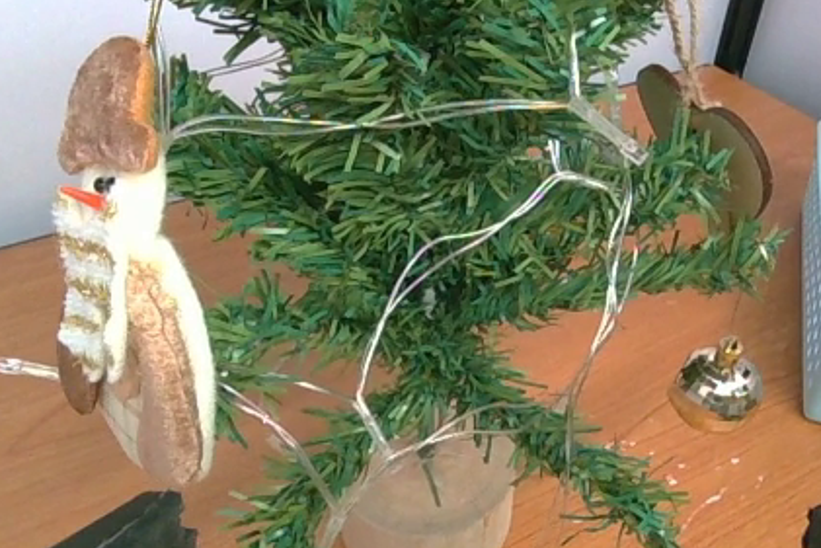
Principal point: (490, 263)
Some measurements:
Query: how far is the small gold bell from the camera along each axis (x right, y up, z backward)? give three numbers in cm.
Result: (9.5, -5.3, -32.0)
